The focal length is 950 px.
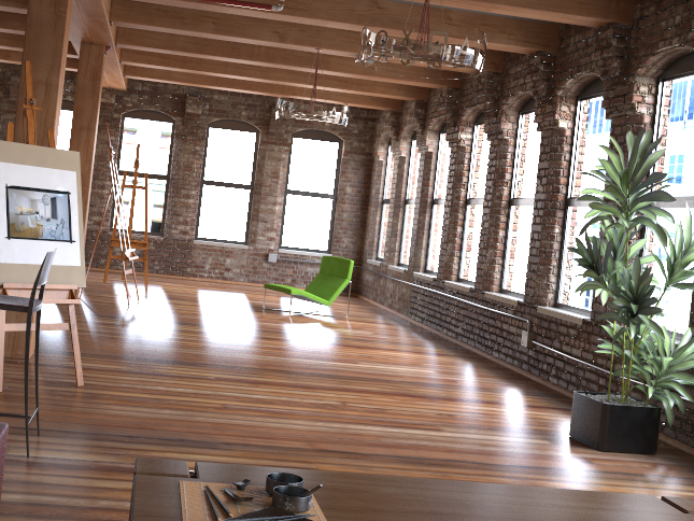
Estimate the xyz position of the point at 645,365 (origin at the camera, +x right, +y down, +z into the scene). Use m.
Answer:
(2.02, 0.71, 6.70)

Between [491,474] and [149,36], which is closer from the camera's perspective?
[491,474]

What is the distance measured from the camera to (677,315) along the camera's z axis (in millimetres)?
7209

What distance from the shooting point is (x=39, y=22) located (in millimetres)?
6874

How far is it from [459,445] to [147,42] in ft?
23.7

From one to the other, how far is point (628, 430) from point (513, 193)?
4.68 m

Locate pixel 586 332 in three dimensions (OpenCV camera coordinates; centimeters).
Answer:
(201, 60, 824)

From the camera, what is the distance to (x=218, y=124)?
54.0 ft

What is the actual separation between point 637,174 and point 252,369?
133 inches

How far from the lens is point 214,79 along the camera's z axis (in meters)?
14.4

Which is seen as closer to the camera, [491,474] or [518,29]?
[491,474]

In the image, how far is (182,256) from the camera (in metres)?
16.3

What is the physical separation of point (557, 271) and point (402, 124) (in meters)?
6.11

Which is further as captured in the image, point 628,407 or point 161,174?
point 161,174

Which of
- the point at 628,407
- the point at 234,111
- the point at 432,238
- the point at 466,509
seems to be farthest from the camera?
the point at 234,111

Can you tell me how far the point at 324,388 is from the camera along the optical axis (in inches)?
290

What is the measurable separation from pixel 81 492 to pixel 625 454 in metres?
3.65

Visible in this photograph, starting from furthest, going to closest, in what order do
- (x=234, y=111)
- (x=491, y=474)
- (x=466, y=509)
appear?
(x=234, y=111) > (x=491, y=474) > (x=466, y=509)

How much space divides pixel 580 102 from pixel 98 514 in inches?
264

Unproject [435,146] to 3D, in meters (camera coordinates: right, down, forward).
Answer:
(1.24, -1.60, 13.49)

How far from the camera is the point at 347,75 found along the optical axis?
39.4 ft

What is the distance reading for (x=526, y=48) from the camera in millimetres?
9215

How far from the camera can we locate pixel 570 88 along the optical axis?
9058 millimetres
